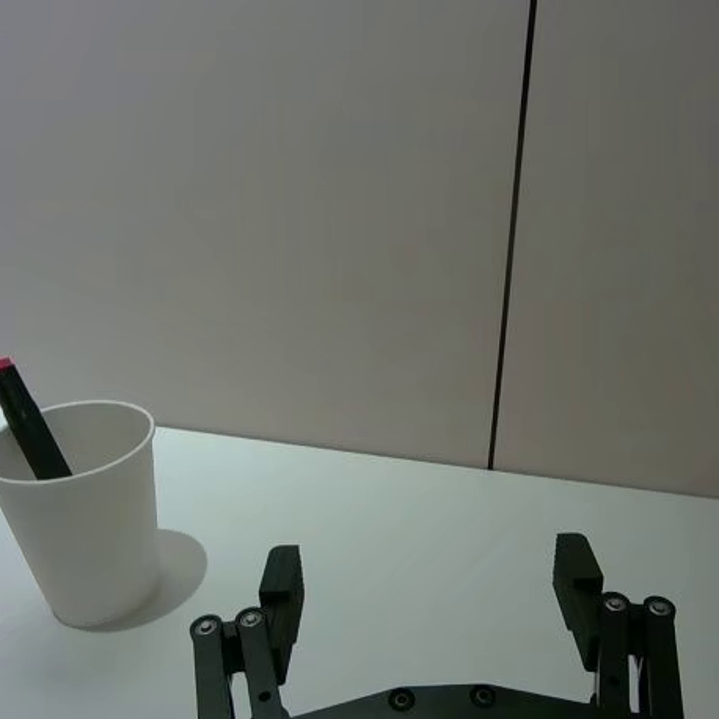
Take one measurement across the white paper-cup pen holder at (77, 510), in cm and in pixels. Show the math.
Real size ≈ 13.4 cm
Edge pixels: (45, 408), (147, 602)
Size in the image = √((147 - 45)² + (602 - 408)²) = 219 px
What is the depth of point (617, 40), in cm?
37.7
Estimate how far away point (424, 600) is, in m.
0.396
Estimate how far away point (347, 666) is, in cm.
35.1
